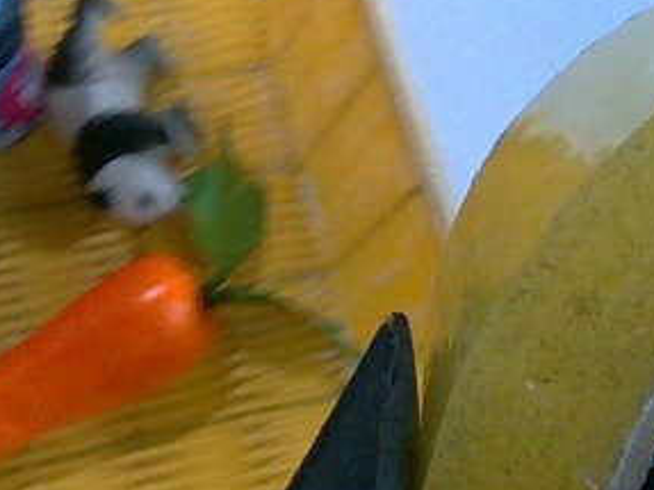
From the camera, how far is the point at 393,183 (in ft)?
0.993

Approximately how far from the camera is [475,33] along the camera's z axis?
37.7 centimetres

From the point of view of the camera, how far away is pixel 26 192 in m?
0.337

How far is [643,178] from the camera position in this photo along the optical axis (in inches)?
2.61

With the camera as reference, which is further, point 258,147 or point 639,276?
point 258,147

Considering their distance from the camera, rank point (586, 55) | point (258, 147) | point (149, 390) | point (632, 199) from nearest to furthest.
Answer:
point (632, 199), point (586, 55), point (149, 390), point (258, 147)

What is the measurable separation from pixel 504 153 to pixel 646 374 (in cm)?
3.4

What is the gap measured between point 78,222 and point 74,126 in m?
0.036

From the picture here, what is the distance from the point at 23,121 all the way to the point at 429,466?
0.285m

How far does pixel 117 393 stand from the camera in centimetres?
29.4

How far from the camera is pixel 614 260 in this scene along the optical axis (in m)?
0.068

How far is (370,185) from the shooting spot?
12.34 inches

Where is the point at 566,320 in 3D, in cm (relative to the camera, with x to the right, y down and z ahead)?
(1.8, 0.6, 7.0)

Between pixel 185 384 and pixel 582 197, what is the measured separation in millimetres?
269

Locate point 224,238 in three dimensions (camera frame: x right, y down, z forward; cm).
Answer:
(-3.4, -0.3, 31.4)

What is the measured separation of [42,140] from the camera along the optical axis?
340 millimetres

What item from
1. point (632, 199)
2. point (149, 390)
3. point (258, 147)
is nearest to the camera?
point (632, 199)

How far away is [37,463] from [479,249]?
0.863ft

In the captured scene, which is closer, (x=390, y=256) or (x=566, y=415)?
(x=566, y=415)

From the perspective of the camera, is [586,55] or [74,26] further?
[74,26]

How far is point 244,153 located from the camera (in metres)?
0.346

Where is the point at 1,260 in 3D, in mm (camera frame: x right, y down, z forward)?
(-113, 5, 330)

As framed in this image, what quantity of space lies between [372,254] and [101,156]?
9.7 cm
